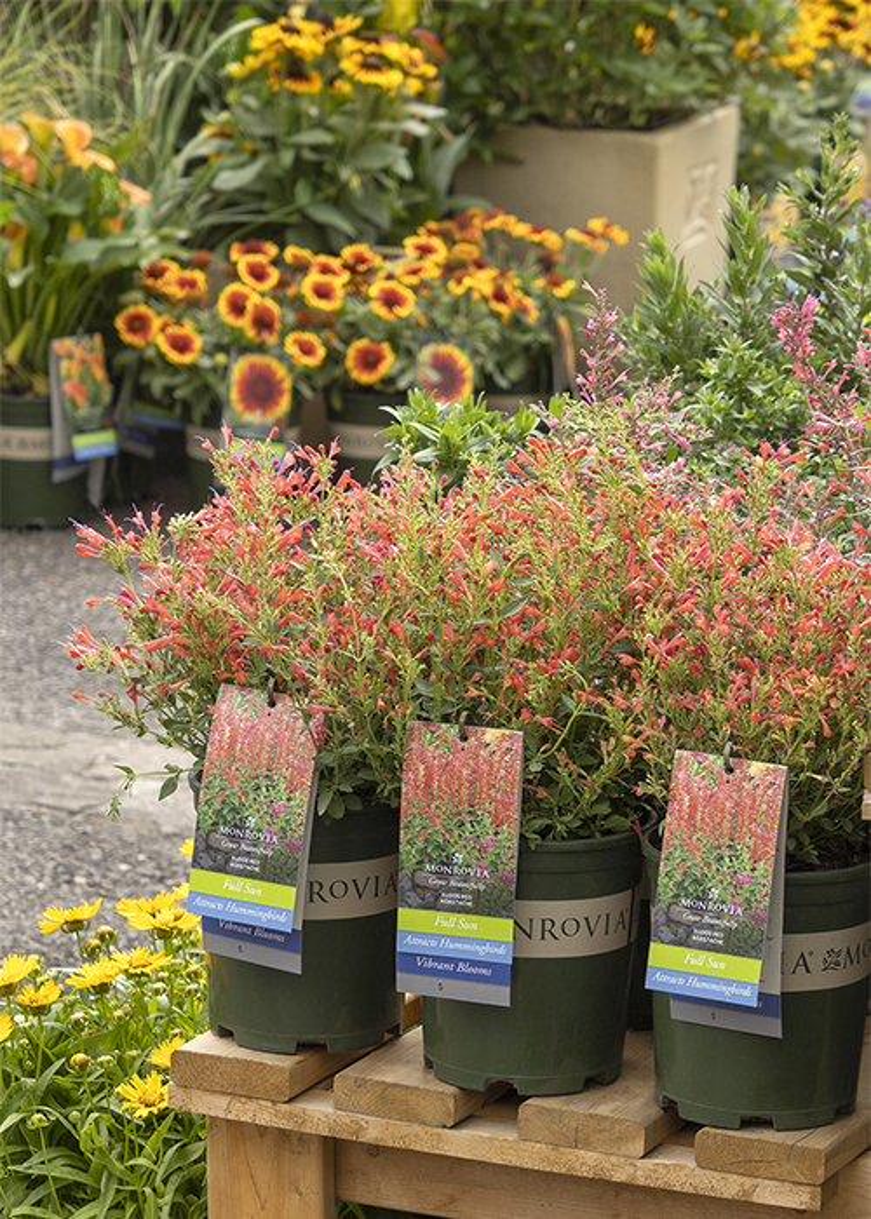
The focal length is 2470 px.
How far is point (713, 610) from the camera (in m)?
1.702
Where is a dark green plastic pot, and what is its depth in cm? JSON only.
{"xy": [553, 977], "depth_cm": 173.1}
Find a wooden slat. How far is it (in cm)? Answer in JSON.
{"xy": [509, 1151], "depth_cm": 174.0}
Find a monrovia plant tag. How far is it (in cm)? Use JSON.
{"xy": [457, 862], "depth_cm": 172.6}
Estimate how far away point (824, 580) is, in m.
1.701
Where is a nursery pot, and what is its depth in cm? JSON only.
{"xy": [330, 951], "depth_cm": 179.9}
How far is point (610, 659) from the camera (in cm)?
176.8
